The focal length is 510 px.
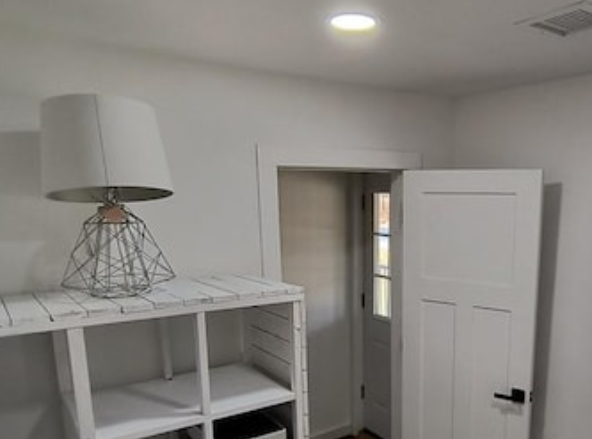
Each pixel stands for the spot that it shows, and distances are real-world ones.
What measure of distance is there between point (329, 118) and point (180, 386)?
1.34m

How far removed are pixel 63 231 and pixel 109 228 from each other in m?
0.15

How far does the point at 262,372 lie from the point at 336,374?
1718mm

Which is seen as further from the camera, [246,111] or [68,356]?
[246,111]

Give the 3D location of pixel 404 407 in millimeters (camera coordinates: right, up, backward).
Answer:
(606, -1060, -2690)

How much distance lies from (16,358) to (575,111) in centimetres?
240

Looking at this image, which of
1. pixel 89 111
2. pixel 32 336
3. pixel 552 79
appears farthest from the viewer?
pixel 552 79

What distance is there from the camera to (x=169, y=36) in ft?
6.24

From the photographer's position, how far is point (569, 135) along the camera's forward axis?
7.19 feet

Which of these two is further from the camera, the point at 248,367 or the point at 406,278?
the point at 406,278

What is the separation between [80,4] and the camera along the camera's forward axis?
1.67 m

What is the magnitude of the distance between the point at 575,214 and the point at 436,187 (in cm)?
68

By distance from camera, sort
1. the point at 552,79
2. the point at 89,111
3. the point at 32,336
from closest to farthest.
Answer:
the point at 89,111 < the point at 32,336 < the point at 552,79

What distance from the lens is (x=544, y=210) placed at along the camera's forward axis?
2290 mm

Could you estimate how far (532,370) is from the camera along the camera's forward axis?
2.21 m

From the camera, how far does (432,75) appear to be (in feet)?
7.51

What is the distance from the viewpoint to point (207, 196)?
2.19 m

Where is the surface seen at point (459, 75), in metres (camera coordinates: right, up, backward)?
(0.74, 0.64, -2.26)

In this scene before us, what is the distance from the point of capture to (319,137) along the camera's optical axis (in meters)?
2.43

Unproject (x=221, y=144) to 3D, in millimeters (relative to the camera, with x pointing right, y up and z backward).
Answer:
(-277, 288, -2225)

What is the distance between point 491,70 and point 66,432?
7.10 ft

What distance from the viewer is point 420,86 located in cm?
253

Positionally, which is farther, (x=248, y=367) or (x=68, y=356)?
(x=248, y=367)
